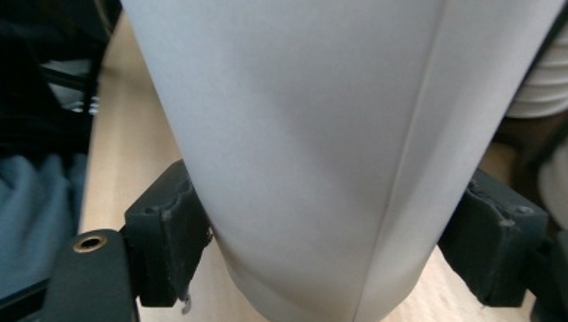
the cup at pixel column 312, row 150 z distance from camera = 0.048 m
farther-by point column 511, row 110 vs point column 79, row 254 = 0.127 m
depth at point column 26, row 198 = 0.218 m
distance from camera to point column 287, row 271 = 0.070 m
